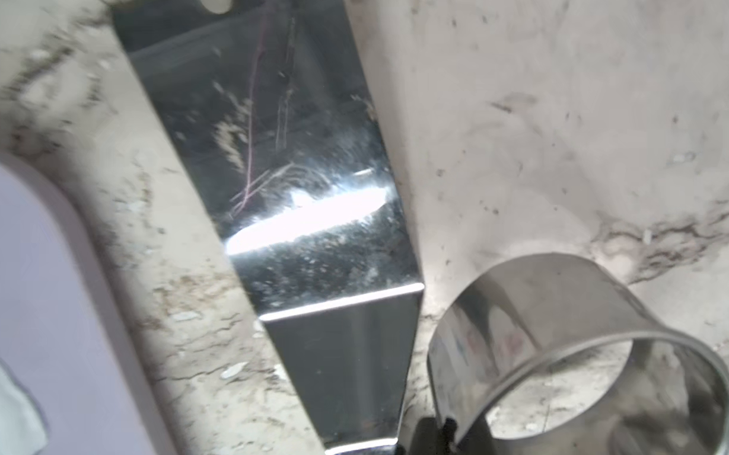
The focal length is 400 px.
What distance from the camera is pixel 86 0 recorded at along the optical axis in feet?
0.45

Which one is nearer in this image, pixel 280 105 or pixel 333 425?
pixel 280 105

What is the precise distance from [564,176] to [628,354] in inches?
2.58

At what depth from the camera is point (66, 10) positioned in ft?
0.46

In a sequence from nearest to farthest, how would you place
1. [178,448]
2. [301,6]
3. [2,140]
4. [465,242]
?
1. [301,6]
2. [465,242]
3. [2,140]
4. [178,448]

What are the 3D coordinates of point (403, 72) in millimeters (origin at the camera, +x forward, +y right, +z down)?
(120, 13, -44)

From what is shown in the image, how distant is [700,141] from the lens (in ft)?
0.34

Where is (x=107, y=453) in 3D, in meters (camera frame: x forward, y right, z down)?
(0.186, -0.100, 0.085)

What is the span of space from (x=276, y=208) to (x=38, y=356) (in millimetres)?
114

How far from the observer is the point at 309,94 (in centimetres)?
11.8

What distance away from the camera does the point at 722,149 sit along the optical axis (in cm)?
10.3

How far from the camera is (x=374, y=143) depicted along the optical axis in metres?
0.12

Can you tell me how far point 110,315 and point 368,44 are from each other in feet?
0.40

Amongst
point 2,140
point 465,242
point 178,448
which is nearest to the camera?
point 465,242

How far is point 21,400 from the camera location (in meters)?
0.18

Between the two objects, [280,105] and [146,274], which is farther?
[146,274]

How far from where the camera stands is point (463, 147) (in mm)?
122

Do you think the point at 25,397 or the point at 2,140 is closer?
the point at 2,140

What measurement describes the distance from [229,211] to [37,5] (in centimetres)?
8.0

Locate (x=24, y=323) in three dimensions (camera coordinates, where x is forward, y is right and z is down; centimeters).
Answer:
(17.5, -12.2, 3.2)

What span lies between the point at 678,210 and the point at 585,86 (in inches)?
1.92

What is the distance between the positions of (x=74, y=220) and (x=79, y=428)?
86mm

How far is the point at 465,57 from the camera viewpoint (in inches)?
4.49
